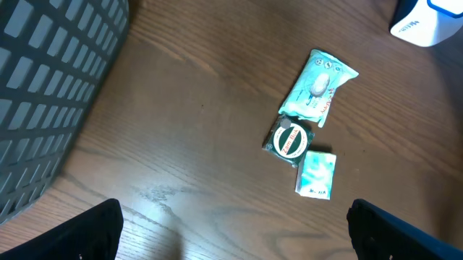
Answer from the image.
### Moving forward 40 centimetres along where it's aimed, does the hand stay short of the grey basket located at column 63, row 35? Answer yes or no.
No

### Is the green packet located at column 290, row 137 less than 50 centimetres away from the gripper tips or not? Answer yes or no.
Yes

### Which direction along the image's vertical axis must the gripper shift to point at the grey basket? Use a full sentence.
In the gripper's camera frame, the direction toward the grey basket is up.

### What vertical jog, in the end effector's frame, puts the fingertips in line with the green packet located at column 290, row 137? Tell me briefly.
Move the gripper 10.4 centimetres down.

